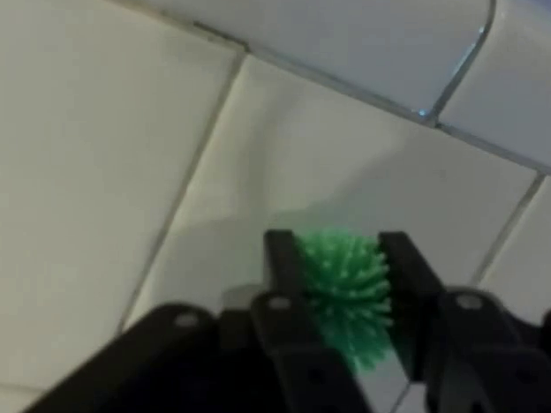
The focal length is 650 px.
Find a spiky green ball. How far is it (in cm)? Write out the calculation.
Location: (344, 260)
Opposite edges: (337, 231), (364, 369)
Size in pixels = √((364 − 337)² + (369 − 231)²) = 141 px
Physical size ≈ 3.5 cm
Distance = focal length × physical size / size in pixels = 650 × 3.5 / 141 = 16.1 cm
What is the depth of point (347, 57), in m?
0.167
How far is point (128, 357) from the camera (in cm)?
10.9
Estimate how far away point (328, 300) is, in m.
0.155
